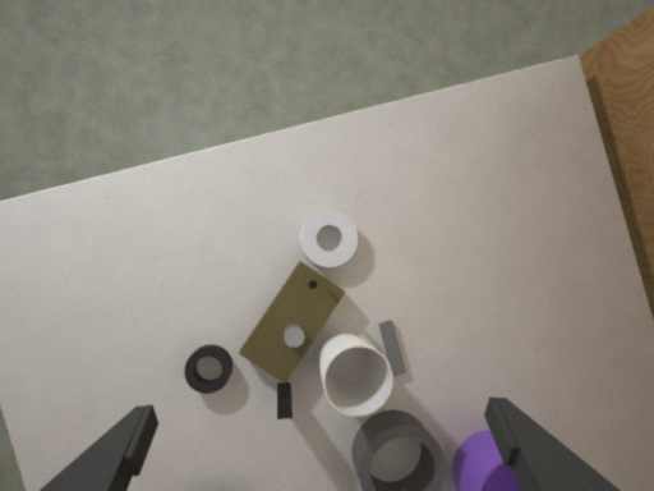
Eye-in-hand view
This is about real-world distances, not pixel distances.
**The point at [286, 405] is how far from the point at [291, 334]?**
Approx. 7.5 cm

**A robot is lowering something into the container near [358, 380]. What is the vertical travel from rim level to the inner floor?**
Approx. 8.9 cm

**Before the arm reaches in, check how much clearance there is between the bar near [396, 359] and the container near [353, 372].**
Approx. 2.2 cm

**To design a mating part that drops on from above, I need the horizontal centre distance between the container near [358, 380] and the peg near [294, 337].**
Approx. 7.4 cm

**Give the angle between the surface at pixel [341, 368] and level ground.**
Approx. 0°

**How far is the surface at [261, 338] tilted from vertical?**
Approx. 89°

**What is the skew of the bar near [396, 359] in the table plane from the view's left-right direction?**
Approx. 75°

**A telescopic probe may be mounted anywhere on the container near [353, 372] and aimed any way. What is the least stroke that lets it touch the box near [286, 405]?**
Approx. 3.7 cm

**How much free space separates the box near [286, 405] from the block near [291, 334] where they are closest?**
Approx. 0.6 cm

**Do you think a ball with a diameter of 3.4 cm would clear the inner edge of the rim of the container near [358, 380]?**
Yes

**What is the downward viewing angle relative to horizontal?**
Approx. 83°

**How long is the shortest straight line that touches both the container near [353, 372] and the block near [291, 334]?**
Approx. 1.6 cm

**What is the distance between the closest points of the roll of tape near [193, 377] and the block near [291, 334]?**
Approx. 1.4 cm

